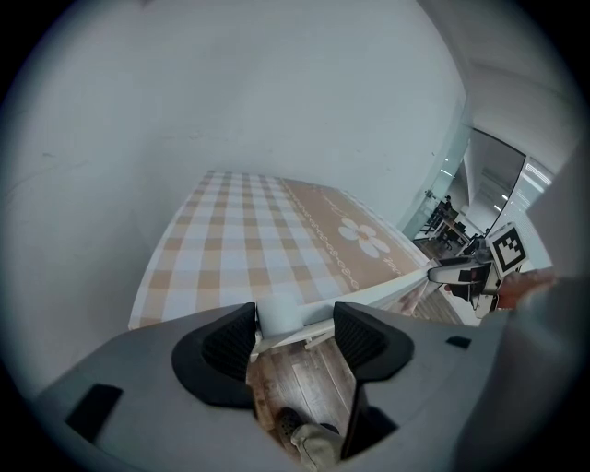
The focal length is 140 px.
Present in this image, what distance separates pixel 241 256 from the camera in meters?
0.221

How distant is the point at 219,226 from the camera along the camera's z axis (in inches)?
10.31

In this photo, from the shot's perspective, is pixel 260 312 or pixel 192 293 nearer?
pixel 260 312

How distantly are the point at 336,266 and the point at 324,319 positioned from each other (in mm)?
176

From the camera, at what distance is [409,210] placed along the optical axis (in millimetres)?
1420

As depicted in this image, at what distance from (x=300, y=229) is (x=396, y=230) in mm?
490

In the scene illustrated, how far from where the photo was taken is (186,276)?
16.2 centimetres

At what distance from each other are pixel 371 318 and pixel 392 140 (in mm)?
1198

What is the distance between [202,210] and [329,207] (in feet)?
1.315

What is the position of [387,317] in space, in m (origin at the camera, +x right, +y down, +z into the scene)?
(0.049, 0.045, 0.062)

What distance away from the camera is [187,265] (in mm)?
174

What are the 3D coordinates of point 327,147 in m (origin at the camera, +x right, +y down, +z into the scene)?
(0.167, -0.486, 0.680)

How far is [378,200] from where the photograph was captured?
1114 millimetres

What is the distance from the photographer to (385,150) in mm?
811

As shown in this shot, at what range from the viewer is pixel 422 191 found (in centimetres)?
127.3

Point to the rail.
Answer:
(388, 293)

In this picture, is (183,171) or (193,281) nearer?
(193,281)

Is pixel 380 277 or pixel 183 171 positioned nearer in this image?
pixel 380 277
